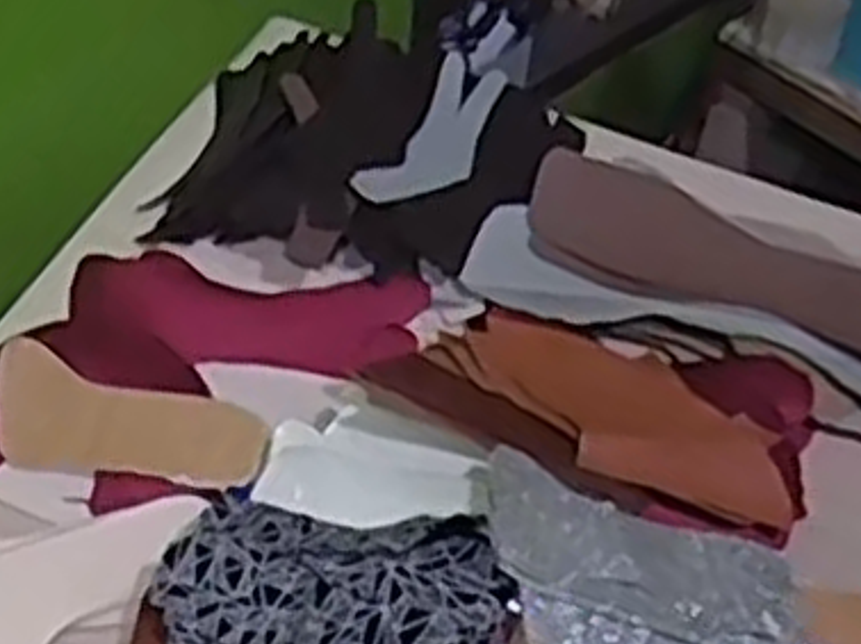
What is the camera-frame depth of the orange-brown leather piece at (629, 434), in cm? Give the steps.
Opposite edges: (472, 359), (782, 472)
Actual size across the view ≈ 19.5 cm
Apparent size = sqrt((782 - 472)^2 + (472 - 359)^2) = 330 px
Focal length ≈ 1450 px
Depth = focal length * actual size / apparent size = 1450 * 19.5 / 330 = 85.7 cm
